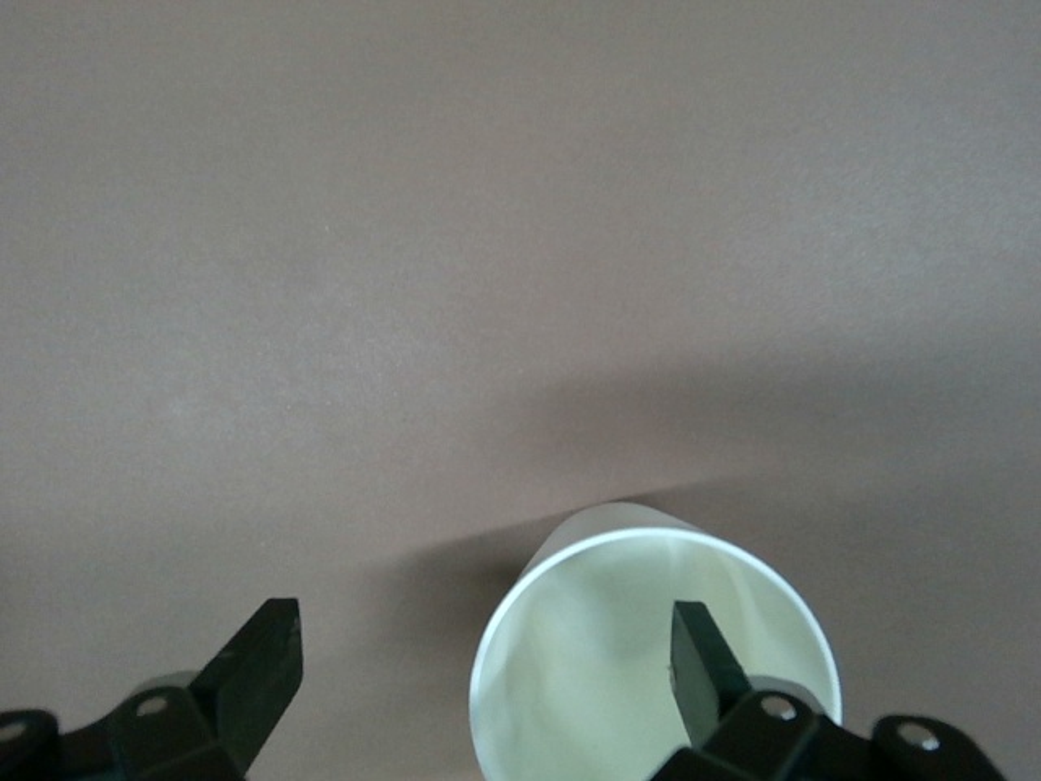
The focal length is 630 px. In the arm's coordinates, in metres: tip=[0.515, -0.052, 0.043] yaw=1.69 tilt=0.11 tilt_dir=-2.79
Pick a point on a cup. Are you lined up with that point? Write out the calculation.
Cup: at (573, 703)
Spot straight below the gripper: (486, 636)
Gap right in the picture ≈ 0.022 m
Gap up in the picture ≈ -0.031 m
Picture right, in the arm's axes = (cos(yaw), sin(yaw)) = (cos(1.69), sin(1.69)) = (-0.119, 0.993)
Picture up, in the arm's axes = (-sin(yaw), cos(yaw)) = (-0.993, -0.119)
Move = gap right × picture right + gap up × picture up = 0.022 × (-0.119, 0.993) + (-0.031) × (-0.993, -0.119) = (0.028, 0.026) m
Target = tip + move = (0.515, -0.052) + (0.028, 0.026) = (0.543, -0.026) m
Distance to move = √(0.028² + 0.026²) = 0.038 m
Lined up (within 0.02 m)? 0.038 ≥ 0.02, so no
